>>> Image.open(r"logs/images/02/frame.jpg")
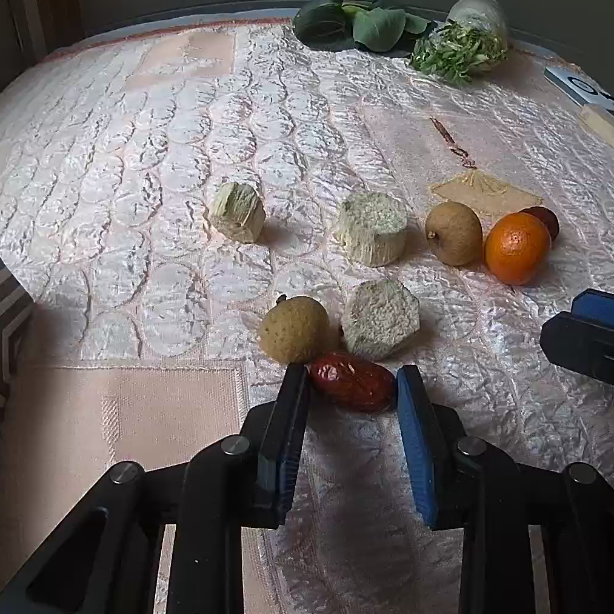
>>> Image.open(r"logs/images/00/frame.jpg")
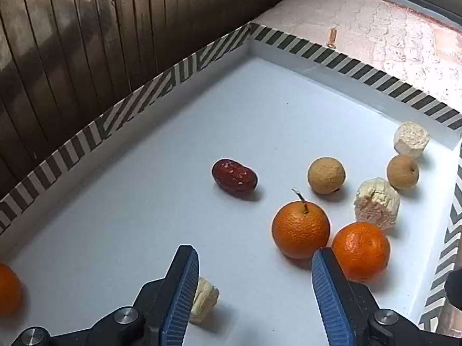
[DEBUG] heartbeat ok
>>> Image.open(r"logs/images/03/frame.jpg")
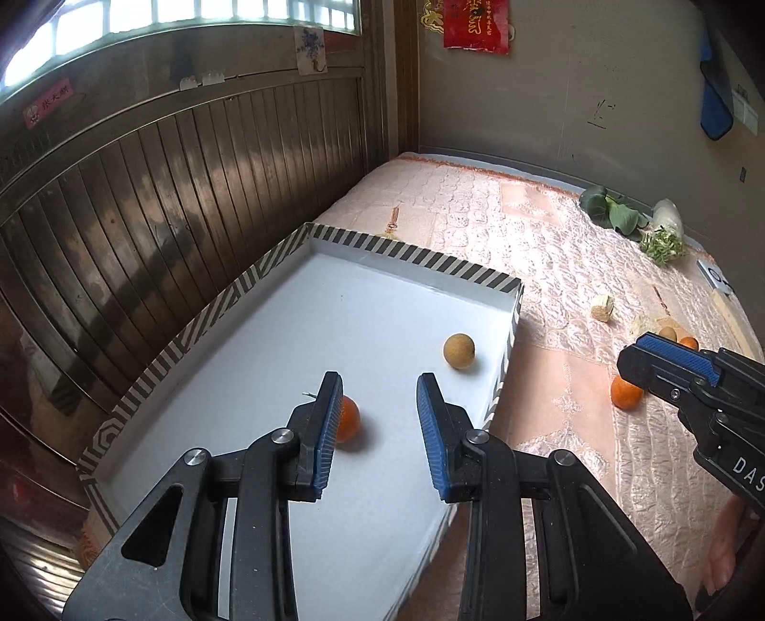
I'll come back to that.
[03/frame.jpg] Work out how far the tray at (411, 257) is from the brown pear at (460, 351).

The distance separating the tray at (411, 257) and the brown pear at (460, 351) is roughly 10.8 centimeters.

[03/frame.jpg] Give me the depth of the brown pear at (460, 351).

The distance from the camera to the brown pear at (460, 351) is 19.5 centimeters.

